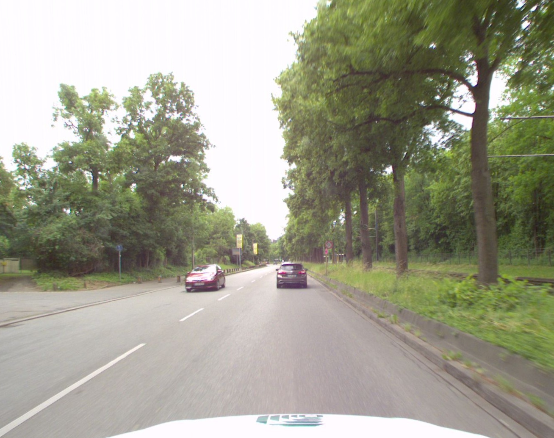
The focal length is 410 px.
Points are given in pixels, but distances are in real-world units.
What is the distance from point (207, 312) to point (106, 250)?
21477mm

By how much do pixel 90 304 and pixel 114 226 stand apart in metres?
17.2

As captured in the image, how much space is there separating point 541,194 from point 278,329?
29576 mm

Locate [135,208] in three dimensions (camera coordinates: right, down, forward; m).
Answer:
(-11.08, -0.75, 32.71)

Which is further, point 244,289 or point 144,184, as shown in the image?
point 144,184

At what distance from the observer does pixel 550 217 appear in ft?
93.7

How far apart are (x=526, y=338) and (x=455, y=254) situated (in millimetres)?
45032

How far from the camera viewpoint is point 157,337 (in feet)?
26.8

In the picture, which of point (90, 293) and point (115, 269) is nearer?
point (90, 293)

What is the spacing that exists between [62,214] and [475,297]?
88.9 ft

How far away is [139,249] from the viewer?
3283 cm

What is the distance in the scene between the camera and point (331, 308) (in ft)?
42.4

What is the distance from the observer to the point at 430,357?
6085 mm

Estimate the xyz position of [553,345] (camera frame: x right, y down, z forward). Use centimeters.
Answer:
(339, 152, 485)

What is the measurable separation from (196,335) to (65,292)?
1844 cm

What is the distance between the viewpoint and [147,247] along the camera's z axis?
1297 inches

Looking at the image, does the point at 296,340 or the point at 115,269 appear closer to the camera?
the point at 296,340

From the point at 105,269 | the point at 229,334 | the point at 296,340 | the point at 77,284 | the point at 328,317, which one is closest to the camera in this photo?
the point at 296,340

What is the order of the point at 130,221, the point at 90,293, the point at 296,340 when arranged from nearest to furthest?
the point at 296,340 → the point at 90,293 → the point at 130,221

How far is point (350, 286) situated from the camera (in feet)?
58.9

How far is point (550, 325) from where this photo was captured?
583 centimetres

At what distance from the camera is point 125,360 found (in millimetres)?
6288

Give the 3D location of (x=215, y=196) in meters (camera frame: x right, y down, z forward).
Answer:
(-5.45, -1.88, 36.83)
